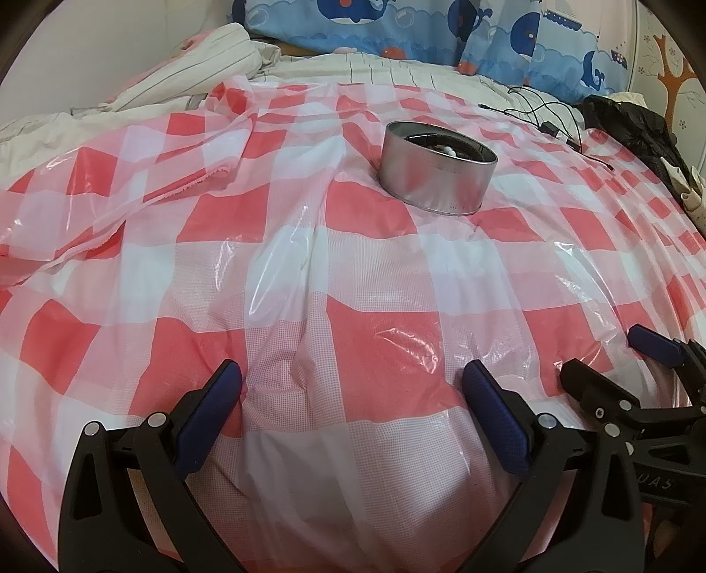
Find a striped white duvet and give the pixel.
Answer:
[177,84]

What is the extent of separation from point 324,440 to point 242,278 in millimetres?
88

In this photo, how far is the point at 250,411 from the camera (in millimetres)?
92

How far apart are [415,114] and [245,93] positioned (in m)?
0.256

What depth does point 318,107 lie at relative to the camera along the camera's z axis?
1.129 feet

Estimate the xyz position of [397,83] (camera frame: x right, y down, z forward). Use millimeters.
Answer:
(120, -531, 553)

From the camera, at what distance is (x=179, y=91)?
376mm

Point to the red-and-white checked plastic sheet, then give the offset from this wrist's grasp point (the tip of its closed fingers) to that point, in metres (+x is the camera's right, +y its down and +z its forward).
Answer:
(309, 273), offset (-0.021, -0.042, 0.004)

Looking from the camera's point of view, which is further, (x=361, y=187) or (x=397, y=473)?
(x=361, y=187)

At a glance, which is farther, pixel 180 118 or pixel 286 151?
pixel 180 118

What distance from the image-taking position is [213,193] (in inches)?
7.00

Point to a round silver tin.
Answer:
(434, 170)

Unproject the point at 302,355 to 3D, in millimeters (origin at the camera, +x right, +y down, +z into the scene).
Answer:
(-20, 28, 108)

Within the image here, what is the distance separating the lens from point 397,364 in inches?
4.28

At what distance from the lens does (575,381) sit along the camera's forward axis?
0.098 meters

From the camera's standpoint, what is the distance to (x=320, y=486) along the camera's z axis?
0.075m

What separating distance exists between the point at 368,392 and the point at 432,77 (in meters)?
0.824

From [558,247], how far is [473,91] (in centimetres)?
67.1

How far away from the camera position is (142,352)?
10.2cm

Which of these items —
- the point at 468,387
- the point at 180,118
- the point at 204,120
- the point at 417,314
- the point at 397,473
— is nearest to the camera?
the point at 397,473
